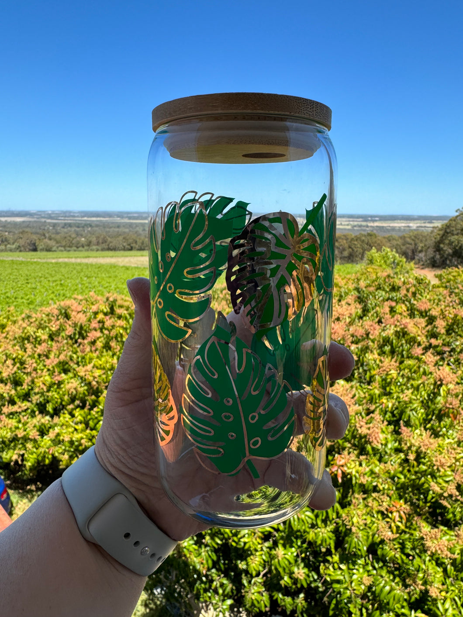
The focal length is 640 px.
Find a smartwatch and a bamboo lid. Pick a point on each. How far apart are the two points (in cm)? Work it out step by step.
Smartwatch: pixel (113, 516), depth ≈ 28.2 cm
Bamboo lid: pixel (241, 107), depth ≈ 20.8 cm
Gap across the image ≈ 16.7 cm
Depth gap = 28.2 − 20.8 = 7.4 cm
Total distance = √(gap across the image² + depth gap²) = √(16.7² + 7.4²) = 18.3 cm
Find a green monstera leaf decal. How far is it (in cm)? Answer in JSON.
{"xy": [235, 405], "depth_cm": 22.1}
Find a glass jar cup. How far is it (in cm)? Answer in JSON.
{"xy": [240, 302], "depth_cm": 21.9}
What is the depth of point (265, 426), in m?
0.224
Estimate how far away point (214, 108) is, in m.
0.210
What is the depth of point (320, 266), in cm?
23.0
